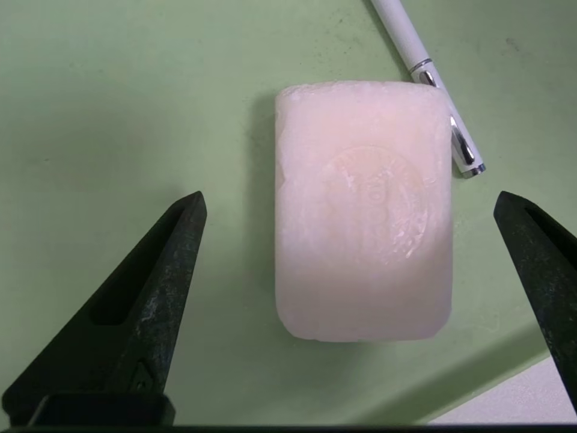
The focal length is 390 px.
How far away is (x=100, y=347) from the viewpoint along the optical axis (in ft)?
0.233

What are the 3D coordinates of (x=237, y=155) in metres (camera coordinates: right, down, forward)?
(-0.019, -0.024, 0.153)

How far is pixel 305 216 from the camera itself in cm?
12.6

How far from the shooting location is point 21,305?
15.4 cm

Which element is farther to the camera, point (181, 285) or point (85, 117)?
point (85, 117)

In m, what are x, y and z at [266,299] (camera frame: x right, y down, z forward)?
(-0.008, 0.032, 0.153)

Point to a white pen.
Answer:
(406,36)

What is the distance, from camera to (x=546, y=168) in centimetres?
15.2

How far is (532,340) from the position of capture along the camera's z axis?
0.150m

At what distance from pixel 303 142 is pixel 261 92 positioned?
3.8cm

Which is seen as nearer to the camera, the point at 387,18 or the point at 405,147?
the point at 405,147

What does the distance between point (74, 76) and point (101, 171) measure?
3.8 centimetres

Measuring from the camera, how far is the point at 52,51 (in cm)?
15.3

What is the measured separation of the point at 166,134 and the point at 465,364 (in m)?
0.150

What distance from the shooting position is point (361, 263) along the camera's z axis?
12.3 cm

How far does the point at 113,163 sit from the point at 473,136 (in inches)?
5.61

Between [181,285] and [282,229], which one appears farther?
[282,229]

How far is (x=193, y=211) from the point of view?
0.377ft
